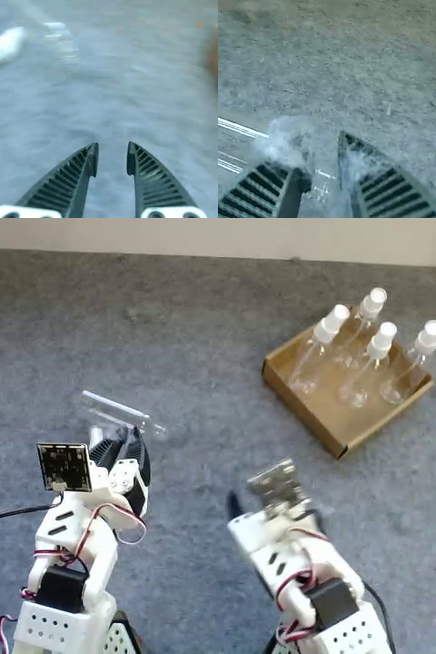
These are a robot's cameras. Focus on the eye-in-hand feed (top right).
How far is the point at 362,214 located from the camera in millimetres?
98

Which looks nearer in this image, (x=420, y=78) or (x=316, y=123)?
(x=316, y=123)

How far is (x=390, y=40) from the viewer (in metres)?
0.364

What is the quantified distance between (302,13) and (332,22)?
3.1 centimetres

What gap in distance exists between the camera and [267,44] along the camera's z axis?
0.323 meters

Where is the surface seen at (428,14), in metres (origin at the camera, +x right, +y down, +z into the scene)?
(0.112, -0.104, 0.414)

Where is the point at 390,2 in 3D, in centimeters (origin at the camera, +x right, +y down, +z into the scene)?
(7.1, -11.9, 41.7)

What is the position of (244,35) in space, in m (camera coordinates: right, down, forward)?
(-0.072, -0.064, 0.324)

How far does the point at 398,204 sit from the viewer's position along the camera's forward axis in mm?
98

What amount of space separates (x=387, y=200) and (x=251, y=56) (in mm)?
231

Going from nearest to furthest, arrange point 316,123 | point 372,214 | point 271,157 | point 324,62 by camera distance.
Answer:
point 372,214 < point 271,157 < point 316,123 < point 324,62

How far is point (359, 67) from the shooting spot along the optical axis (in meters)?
0.325

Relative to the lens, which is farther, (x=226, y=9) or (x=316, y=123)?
(x=226, y=9)

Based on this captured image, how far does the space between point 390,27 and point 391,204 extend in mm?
306

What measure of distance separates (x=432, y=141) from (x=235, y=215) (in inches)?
8.32

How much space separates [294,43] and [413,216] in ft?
0.845

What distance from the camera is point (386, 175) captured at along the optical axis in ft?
0.356

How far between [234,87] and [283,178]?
17.8cm

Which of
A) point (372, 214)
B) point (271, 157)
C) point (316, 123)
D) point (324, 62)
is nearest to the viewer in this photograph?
point (372, 214)

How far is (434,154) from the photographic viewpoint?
274 mm

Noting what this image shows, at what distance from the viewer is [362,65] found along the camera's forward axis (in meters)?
0.328

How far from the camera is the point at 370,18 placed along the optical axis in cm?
38.5
